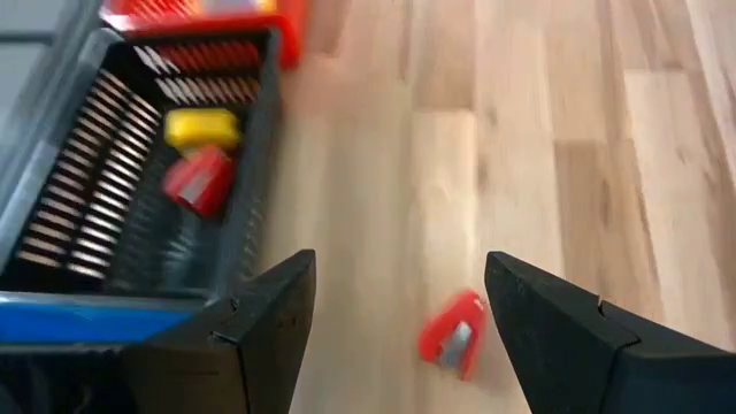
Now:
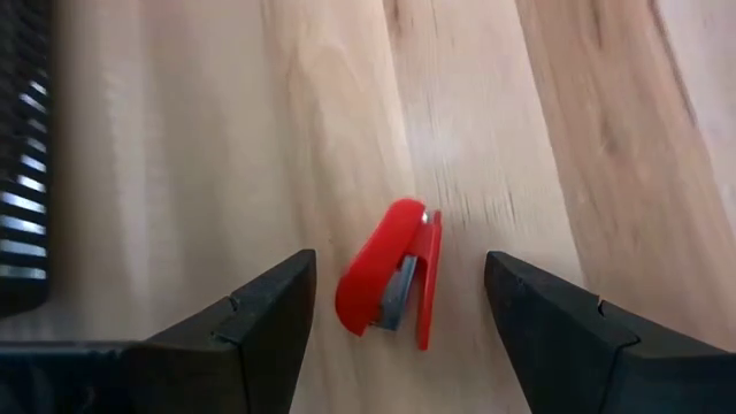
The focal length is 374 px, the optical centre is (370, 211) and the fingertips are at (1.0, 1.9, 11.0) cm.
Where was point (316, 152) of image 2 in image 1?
[418, 251]
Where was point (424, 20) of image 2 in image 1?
[500, 185]
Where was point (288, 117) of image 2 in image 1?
[404, 226]
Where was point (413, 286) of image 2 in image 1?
[467, 344]
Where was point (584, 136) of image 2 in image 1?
[586, 276]
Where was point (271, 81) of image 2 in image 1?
[399, 202]
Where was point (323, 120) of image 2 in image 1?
[425, 230]
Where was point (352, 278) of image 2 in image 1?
[427, 332]
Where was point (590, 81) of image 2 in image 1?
[595, 243]
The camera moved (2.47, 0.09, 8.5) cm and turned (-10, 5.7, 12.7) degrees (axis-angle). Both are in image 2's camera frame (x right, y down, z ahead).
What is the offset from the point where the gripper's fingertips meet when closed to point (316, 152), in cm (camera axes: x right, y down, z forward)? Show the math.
Same point in image 1: (418, 251)
Lens distortion: small
Without the rotation = (418, 251) rotated by (10, -5.7, -12.7) degrees = (381, 179)
Shift in x = 381 - 316 = 65 px
Pixels from centre = 381 - 370 = 11 px
Depth = (focal length · move right - pixels from centre · move ahead) / shift = (374 · 2.47 - 11 · 8.5) / 65 = (923.78 - 93.5) / 65 = 830.28 / 65 = 12.8 cm
Right of the camera = (x - centre x) · depth / focal length = (316 - 370) · 12.8 / 374 = -1.8 cm
Down from the camera = (y - centre y) · depth / focal length = (152 - 211) · 12.8 / 374 = -2.0 cm
From the fingertips = (right, down, depth) - fingertips = (-1.8, -2.0, 12.8) - (1.0, 1.9, 11.0) = (-2.8, -3.9, 1.8) cm
Between the fingers? no
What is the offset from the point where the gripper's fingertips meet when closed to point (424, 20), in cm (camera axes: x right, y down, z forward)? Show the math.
Same point in image 1: (500, 185)
Lens distortion: small
Without the rotation = (500, 185) rotated by (10, -5.7, -12.7) degrees = (447, 96)
Shift in y = 96 - 20 = 76 px
Pixels from centre = 96 - 211 = -115 px
Depth = (focal length · move down - pixels from centre · move ahead) / shift = (374 · 0.09 - (-115) · 8.5) / 76 = (33.66 - (-977.5)) / 76 = 1011.16 / 76 = 13.3 cm
Right of the camera = (x - centre x) · depth / focal length = (424 - 370) · 13.3 / 374 = 1.9 cm
Down from the camera = (y - centre y) · depth / focal length = (20 - 211) · 13.3 / 374 = -6.8 cm
From the fingertips = (right, down, depth) - fingertips = (1.9, -6.8, 13.3) - (1.0, 1.9, 11.0) = (0.9, -8.7, 2.3) cm
Between the fingers? no
